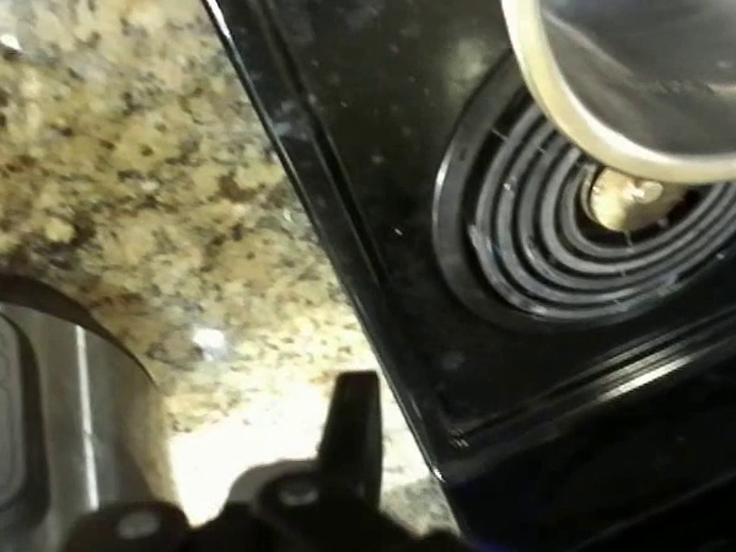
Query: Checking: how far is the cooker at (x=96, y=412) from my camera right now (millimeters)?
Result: 411 millimeters
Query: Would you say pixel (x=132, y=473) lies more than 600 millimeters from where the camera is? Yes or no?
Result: no
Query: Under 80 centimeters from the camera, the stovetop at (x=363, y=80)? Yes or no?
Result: yes
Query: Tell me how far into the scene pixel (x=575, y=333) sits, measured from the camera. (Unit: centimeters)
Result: 53.9 centimeters
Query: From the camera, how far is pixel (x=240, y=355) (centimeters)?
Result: 55.1 centimeters
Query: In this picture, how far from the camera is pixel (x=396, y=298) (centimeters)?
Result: 47.2 centimeters
